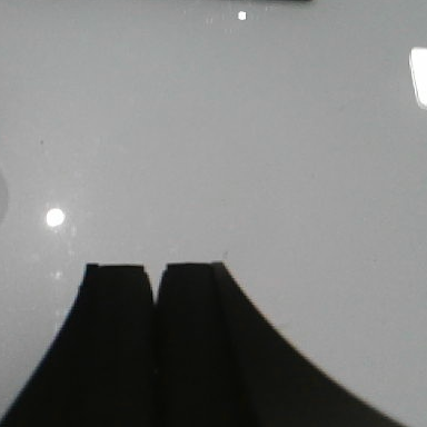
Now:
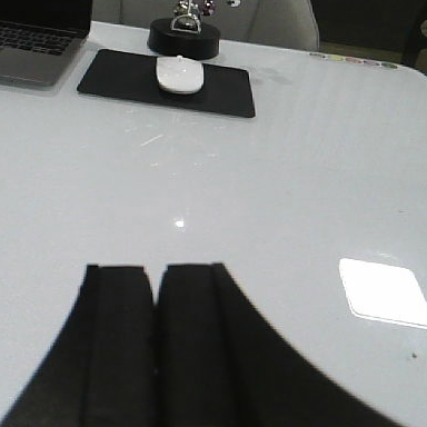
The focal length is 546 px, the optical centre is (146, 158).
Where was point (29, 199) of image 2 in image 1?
[92, 141]
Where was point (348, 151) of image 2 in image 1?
[415, 39]
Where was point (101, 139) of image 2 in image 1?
[154, 53]
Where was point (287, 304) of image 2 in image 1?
[332, 245]
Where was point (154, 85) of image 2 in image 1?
out of view
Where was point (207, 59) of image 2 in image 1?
out of view
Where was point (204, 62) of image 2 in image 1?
out of view
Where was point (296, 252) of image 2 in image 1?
[346, 184]
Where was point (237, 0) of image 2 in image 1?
out of view
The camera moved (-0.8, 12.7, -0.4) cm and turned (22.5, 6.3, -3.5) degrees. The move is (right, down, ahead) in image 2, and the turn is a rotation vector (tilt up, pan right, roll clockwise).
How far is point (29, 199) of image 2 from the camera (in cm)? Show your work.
Match in image 1: (92, 141)
Lens distortion: small
Without the rotation = (92, 141) rotated by (-22.5, -6.3, 3.5) degrees = (18, 361)
Parallax in y = 361 - 199 = 162 px
Pixels from centre = 361 - 158 = 203 px
Depth = (focal length * move down - pixels from centre * move ahead) / parallax = (546 * 12.7 - 203 * (-0.4)) / 162 = (6934.2 - (-81.2)) / 162 = 7015.4 / 162 = 43.3 cm
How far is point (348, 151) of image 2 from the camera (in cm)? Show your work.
Match in image 1: (415, 39)
Lens distortion: small
Without the rotation = (415, 39) rotated by (-22.5, -6.3, 3.5) degrees = (343, 271)
Parallax in y = 271 - 151 = 120 px
Pixels from centre = 271 - 158 = 113 px
Depth = (focal length * move down - pixels from centre * move ahead) / parallax = (546 * 12.7 - 113 * (-0.4)) / 120 = (6934.2 - (-45.2)) / 120 = 6979.4 / 120 = 58.2 cm
